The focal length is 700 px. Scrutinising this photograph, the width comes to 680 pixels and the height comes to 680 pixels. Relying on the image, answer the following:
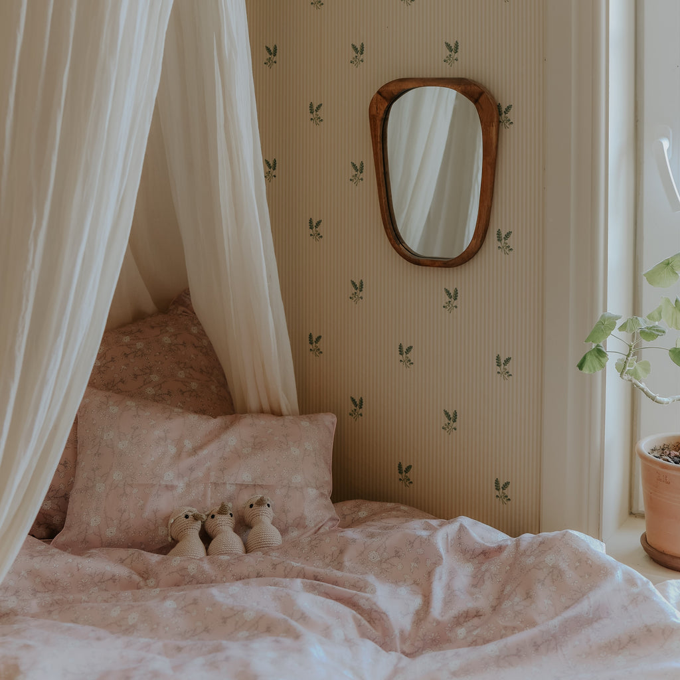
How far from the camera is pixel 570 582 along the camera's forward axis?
1241mm

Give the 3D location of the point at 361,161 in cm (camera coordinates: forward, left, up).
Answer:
(188, -6, 48)

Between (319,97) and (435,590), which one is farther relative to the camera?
(319,97)

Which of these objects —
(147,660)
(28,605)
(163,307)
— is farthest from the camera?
(163,307)

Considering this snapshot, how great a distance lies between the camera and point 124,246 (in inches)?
45.8

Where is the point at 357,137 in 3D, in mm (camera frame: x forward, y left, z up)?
(1881, -47, 542)

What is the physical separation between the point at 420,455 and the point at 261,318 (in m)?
0.57

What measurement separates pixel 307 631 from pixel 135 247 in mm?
1156

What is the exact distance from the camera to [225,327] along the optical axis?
1756 mm

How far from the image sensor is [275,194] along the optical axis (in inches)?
81.6

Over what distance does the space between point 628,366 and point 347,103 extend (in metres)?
0.99

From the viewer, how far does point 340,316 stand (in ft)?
6.51

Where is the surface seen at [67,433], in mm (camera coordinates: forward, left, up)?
(1072, 416, -143)

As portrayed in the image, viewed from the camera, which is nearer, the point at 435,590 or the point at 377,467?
the point at 435,590

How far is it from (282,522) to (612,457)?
2.60 ft

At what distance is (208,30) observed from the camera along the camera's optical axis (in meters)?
1.46

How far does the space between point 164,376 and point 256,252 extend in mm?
428

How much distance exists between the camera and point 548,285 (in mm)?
1600

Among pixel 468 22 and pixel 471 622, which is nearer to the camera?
pixel 471 622

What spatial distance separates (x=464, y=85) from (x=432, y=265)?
1.41 feet

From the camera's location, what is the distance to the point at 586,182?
153 cm

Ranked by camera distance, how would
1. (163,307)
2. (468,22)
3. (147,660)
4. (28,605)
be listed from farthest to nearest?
(163,307), (468,22), (28,605), (147,660)

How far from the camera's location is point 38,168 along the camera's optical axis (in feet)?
3.09
